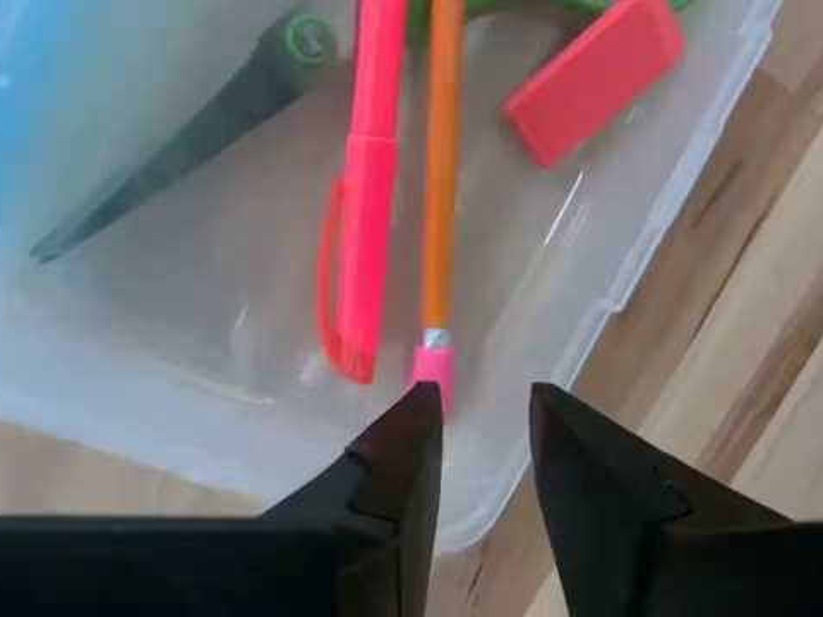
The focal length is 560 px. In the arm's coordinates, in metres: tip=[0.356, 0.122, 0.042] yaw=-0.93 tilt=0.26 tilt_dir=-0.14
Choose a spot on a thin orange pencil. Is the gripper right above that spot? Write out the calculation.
Thin orange pencil: pixel (434, 360)
Where the gripper would land: (454, 359)
Offset right in the picture: about -0.006 m
Offset up in the picture: about 0.001 m
Picture right, in the arm's axes = (cos(yaw), sin(yaw)) = (cos(-0.93), sin(-0.93)) = (0.598, -0.802)
Picture up, in the arm's axes = (-sin(yaw), cos(yaw)) = (0.802, 0.598)
Move = offset right * picture right + offset up * picture up = -0.006 * (0.598, -0.802) + 0.001 * (0.802, 0.598) = (-0.003, 0.005) m
Goal = tip + move = (0.356, 0.122) + (-0.003, 0.005) = (0.353, 0.127) m
Length of the move = sqrt((-0.003)^2 + 0.005^2) = 0.006 m
Lined up (within 0.02 m)? 0.006 < 0.02, so yes
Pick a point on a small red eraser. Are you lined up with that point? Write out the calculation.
Small red eraser: pixel (624, 52)
Where the gripper would land: (454, 359)
Offset right in the picture: about 0.044 m
Offset up in the picture: about 0.079 m
Picture right, in the arm's axes = (cos(yaw), sin(yaw)) = (cos(-0.93), sin(-0.93)) = (0.598, -0.802)
Picture up, in the arm's axes = (-sin(yaw), cos(yaw)) = (0.802, 0.598)
Move = offset right * picture right + offset up * picture up = 0.044 * (0.598, -0.802) + 0.079 * (0.802, 0.598) = (0.090, 0.012) m
Goal = tip + move = (0.356, 0.122) + (0.090, 0.012) = (0.446, 0.134) m
Length of the move = sqrt(0.090^2 + 0.012^2) = 0.091 m
Lined up (within 0.02 m)? 0.091 >= 0.02, so no
